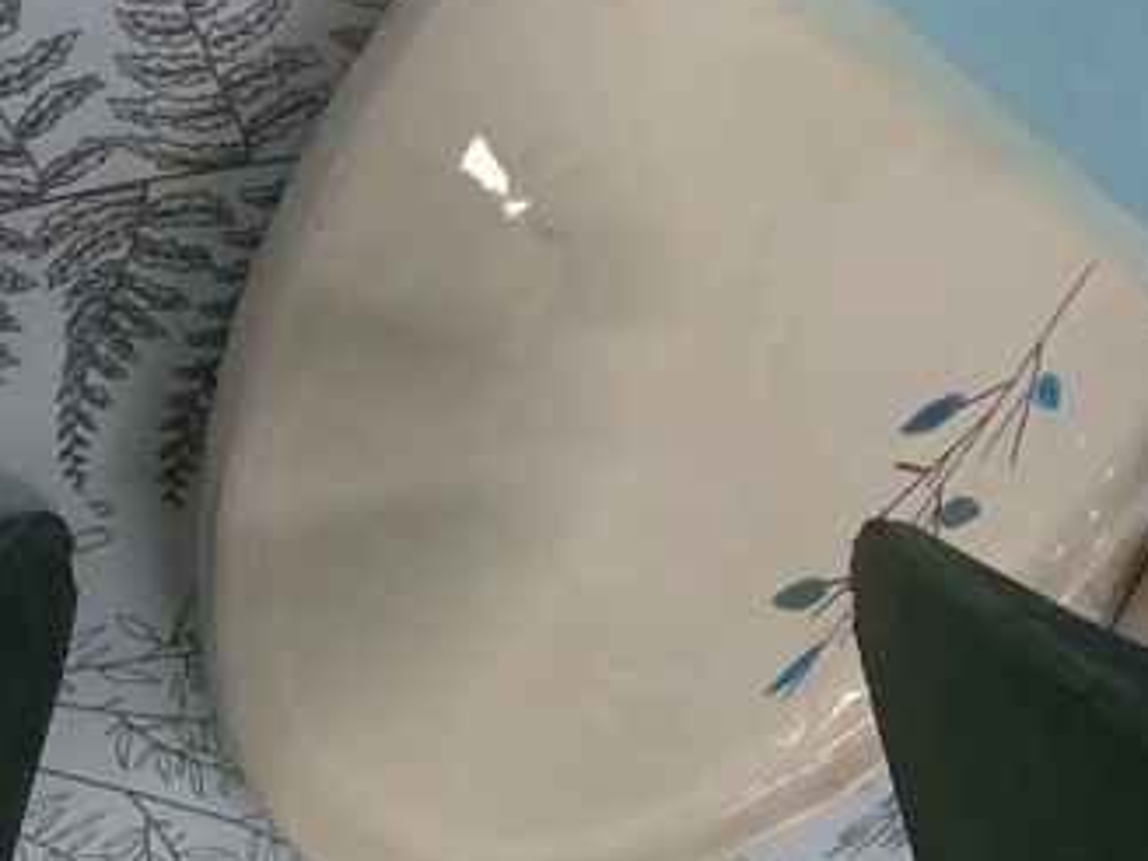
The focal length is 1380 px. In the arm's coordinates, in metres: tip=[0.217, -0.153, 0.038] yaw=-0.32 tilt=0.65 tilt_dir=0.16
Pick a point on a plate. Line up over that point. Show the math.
Plate: pixel (764, 197)
Spot straight below the gripper: (381, 473)
Gap right in the picture ≈ 0.056 m
Gap up in the picture ≈ 0.021 m
Picture right, in the arm's axes = (cos(yaw), sin(yaw)) = (cos(-0.32), sin(-0.32)) = (0.949, -0.315)
Picture up, in the arm's axes = (-sin(yaw), cos(yaw)) = (0.315, 0.949)
Move = gap right × picture right + gap up × picture up = 0.056 × (0.949, -0.315) + 0.021 × (0.315, 0.949) = (0.060, 0.002) m
New position = tip + move = (0.217, -0.153) + (0.060, 0.002) = (0.277, -0.151) m
Distance to move = √(0.060² + 0.002²) = 0.060 m
Lined up before moving (within 0.02 m)? 0.060 ≥ 0.02, so no
